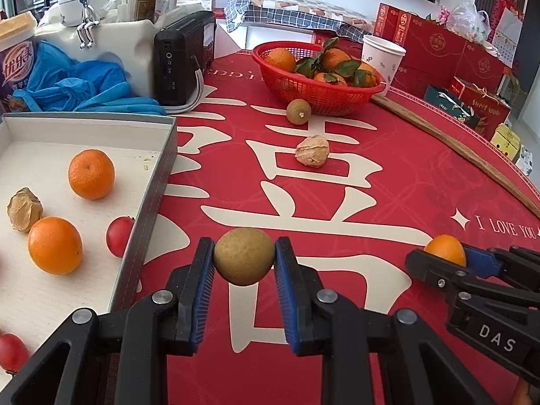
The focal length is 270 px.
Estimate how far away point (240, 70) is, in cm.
38.1
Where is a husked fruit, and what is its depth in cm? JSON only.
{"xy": [312, 151], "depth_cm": 21.5}
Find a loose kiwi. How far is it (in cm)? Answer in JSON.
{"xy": [298, 109], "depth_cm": 26.1}
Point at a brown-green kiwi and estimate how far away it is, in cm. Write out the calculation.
Position in the image: (244, 254)
Endpoints: (244, 227), (244, 286)
Apparent size = 286 - 227 = 59 px
True size ~ 2.5 cm
Distance from the camera = focal length * true size / apparent size = 270 * 2.5 / 59 = 11.4 cm
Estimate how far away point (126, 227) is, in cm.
14.2
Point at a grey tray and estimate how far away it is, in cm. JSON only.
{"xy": [158, 180], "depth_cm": 16.7}
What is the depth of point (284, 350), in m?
0.12
